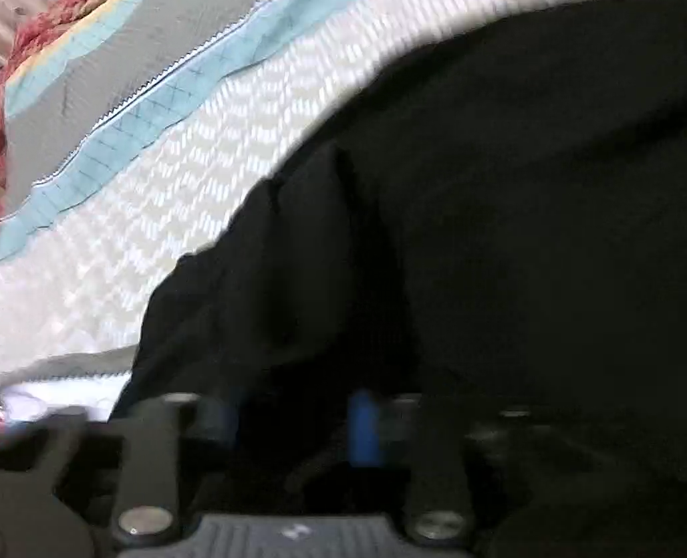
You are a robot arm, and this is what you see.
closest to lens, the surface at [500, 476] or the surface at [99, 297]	surface at [500, 476]
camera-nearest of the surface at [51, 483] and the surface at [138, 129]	surface at [51, 483]
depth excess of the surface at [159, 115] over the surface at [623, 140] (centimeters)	41.3
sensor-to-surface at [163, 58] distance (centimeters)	57.0
